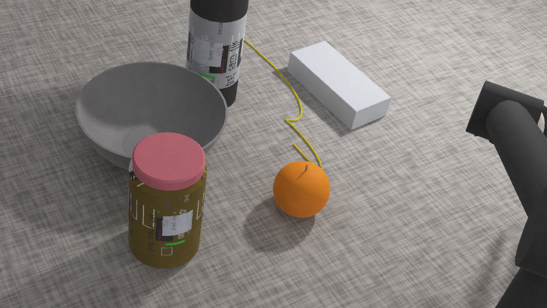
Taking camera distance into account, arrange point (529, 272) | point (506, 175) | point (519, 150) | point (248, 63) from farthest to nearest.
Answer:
1. point (248, 63)
2. point (506, 175)
3. point (519, 150)
4. point (529, 272)

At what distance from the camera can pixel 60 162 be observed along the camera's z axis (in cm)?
95.4

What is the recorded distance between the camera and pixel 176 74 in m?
1.023

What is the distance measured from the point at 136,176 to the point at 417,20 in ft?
2.348

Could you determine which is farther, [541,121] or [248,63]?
[248,63]

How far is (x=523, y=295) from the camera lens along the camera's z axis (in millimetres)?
483

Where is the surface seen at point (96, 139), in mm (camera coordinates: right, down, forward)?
(-226, -18, 956)

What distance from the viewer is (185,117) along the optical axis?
102.5 cm

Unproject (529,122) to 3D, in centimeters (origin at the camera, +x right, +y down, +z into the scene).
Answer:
(21.7, -2.7, 63.4)

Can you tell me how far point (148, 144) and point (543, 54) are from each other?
795 millimetres

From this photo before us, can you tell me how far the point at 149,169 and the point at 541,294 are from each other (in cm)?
42.4

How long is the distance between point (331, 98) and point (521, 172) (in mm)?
561

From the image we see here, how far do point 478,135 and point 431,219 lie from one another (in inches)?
10.48

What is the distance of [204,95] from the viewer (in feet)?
3.323

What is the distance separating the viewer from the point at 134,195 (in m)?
0.790

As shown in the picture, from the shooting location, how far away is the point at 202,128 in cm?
100.4

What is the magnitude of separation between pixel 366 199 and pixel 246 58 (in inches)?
12.74

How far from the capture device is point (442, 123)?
3.664 feet

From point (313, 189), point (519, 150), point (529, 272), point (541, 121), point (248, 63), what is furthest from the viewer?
point (248, 63)

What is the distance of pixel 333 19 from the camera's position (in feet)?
4.204

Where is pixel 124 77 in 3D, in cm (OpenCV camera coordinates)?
(-20.1, -10.3, 101.1)

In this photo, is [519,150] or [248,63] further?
[248,63]

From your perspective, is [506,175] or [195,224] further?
[506,175]
